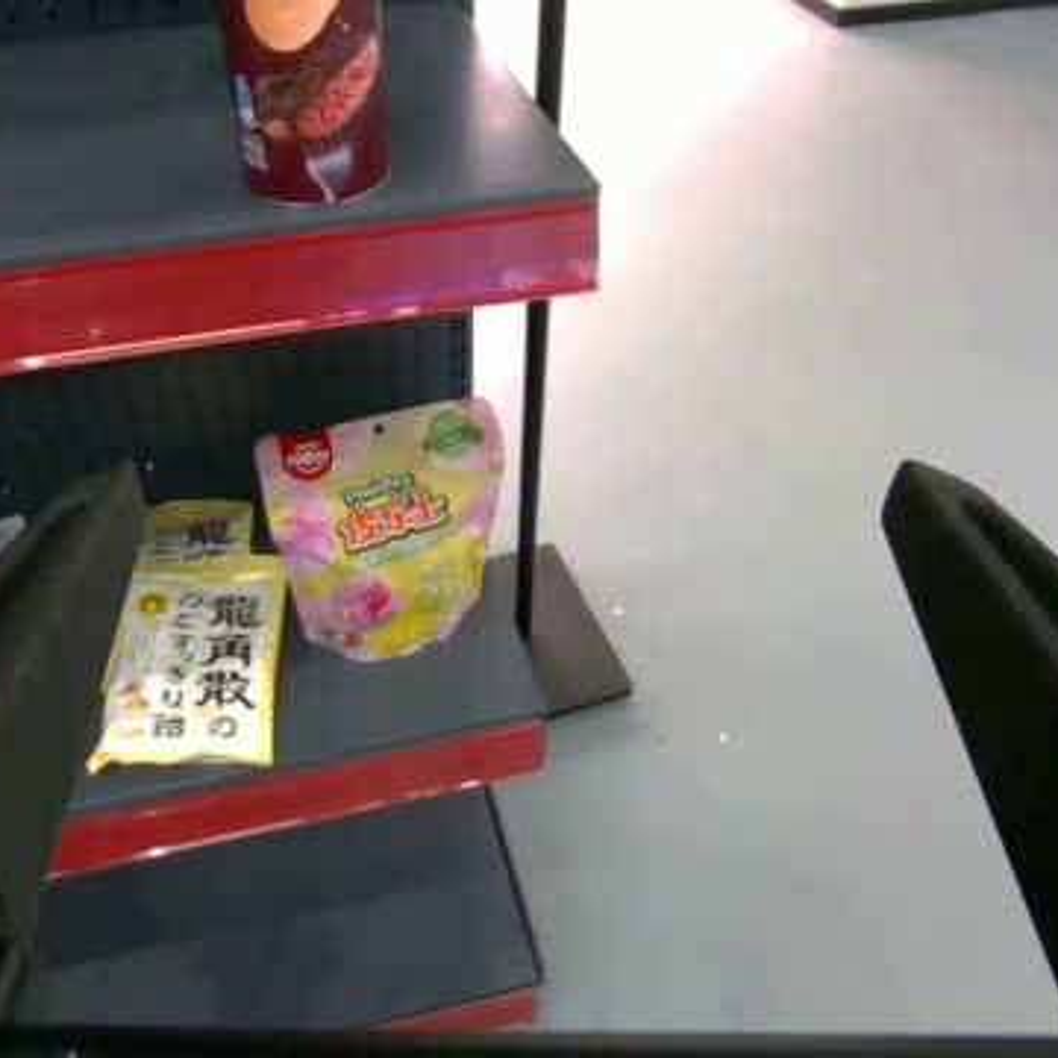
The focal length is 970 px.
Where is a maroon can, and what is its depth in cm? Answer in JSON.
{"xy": [304, 45], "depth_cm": 38.1}
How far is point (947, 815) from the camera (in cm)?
132.5
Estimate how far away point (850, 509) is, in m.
1.760
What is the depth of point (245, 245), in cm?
41.1
